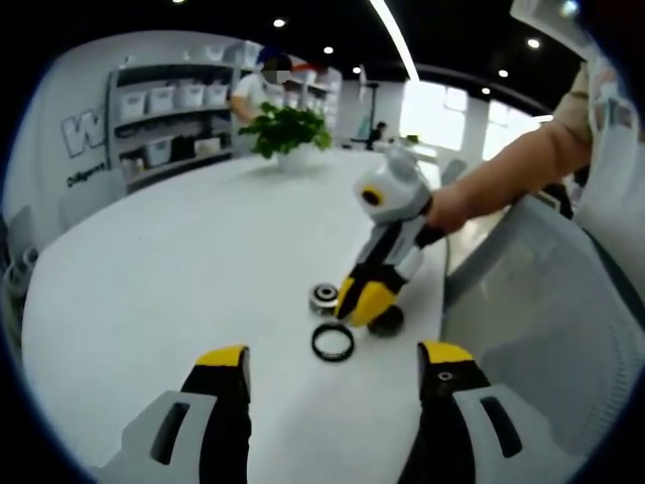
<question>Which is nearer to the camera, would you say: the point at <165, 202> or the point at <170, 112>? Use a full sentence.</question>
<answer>In this photo, of the point at <165, 202> and the point at <170, 112>, the one closer to the camera is the point at <165, 202>.</answer>
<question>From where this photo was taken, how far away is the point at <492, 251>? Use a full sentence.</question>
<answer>Seen from the camera, the point at <492, 251> lies at a depth of 24.9 cm.</answer>
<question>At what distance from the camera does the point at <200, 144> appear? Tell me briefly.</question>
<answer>The depth at the point at <200, 144> is 184.0 cm.</answer>
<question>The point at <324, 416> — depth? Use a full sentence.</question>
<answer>Relative to the camera, the point at <324, 416> sits at a depth of 14.4 cm.</answer>
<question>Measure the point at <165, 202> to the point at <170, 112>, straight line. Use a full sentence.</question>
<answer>The distance from the point at <165, 202> to the point at <170, 112> is 157.9 cm.</answer>
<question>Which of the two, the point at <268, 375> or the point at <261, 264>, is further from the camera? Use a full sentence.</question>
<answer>Comparing how far the point at <268, 375> and the point at <261, 264> are from the camera, the farther is the point at <261, 264>.</answer>
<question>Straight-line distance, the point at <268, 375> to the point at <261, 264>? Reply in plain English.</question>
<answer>Straight-line distance, the point at <268, 375> to the point at <261, 264>: 18.1 cm.</answer>
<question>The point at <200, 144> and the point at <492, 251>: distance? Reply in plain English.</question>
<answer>Straight-line distance, the point at <200, 144> to the point at <492, 251>: 256.7 cm.</answer>
